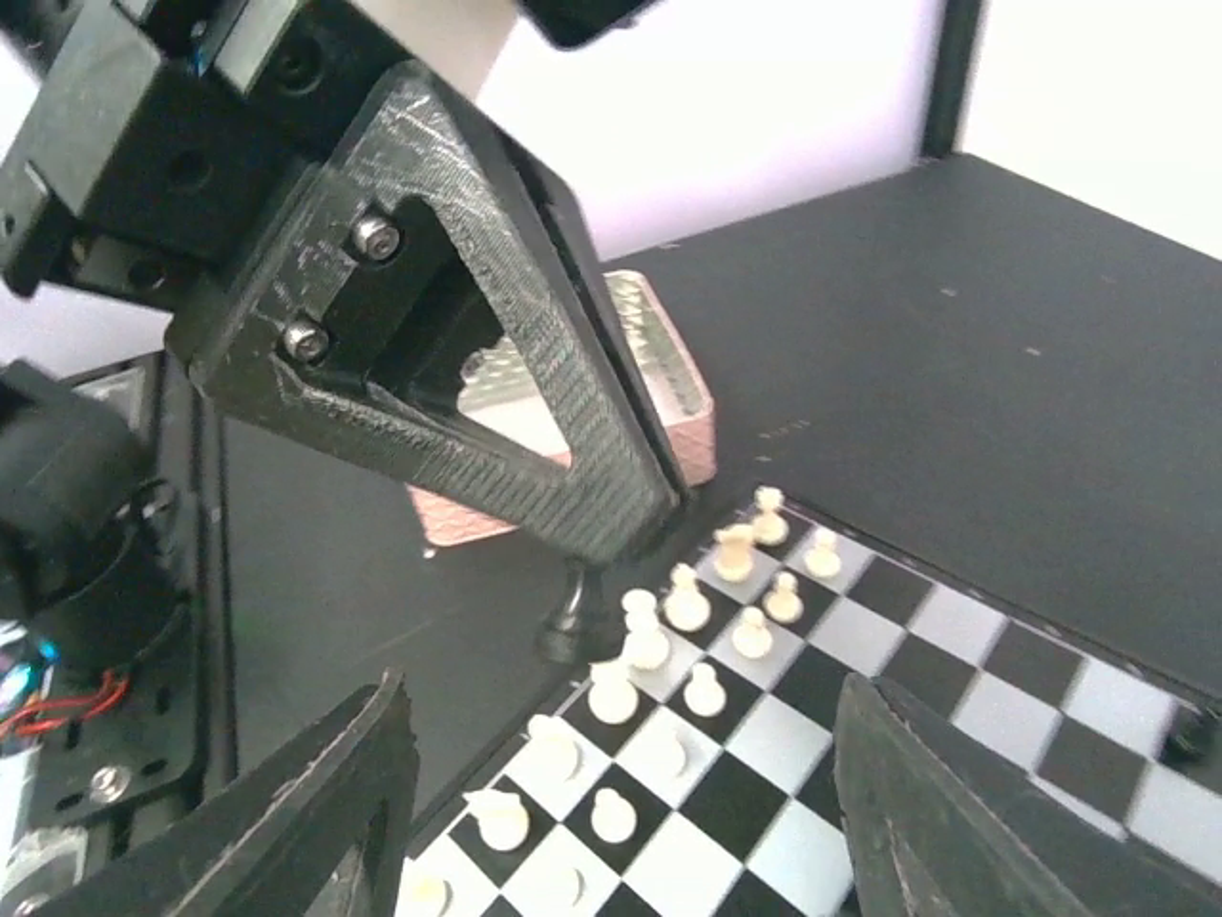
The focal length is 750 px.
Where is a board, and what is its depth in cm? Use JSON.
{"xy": [739, 835], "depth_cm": 27.3}
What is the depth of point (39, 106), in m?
0.107
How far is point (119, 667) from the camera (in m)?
0.361
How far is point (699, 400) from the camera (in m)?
0.425
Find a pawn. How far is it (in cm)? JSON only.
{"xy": [701, 696], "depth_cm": 30.9}
